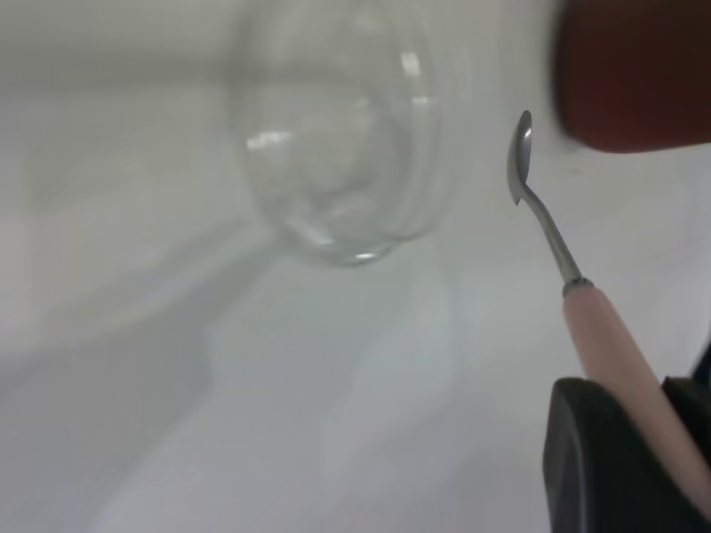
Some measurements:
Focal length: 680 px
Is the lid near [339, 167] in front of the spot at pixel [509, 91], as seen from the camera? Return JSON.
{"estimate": true}
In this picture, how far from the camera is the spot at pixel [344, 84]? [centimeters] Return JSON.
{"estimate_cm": 21.5}
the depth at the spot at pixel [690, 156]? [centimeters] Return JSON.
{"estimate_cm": 62.4}
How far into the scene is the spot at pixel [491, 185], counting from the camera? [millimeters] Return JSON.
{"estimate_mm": 307}
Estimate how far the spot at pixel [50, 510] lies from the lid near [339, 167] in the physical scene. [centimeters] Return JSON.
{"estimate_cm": 12.5}
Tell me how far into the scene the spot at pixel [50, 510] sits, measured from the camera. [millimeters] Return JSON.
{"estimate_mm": 149}
